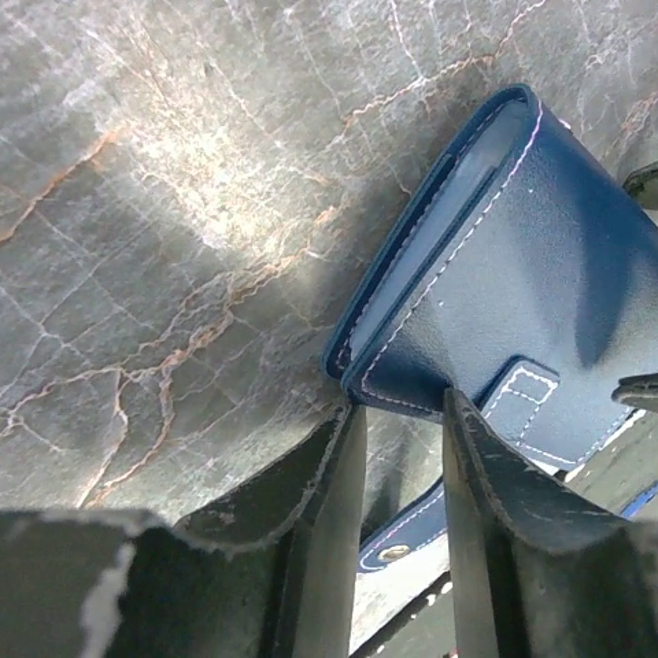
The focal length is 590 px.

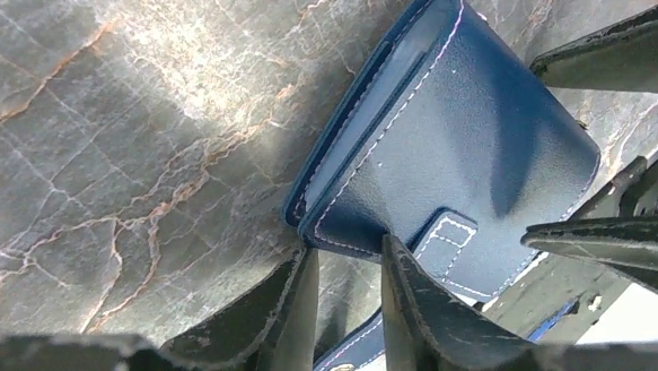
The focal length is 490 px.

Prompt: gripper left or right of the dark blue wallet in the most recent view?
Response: left

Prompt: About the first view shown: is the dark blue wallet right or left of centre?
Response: right

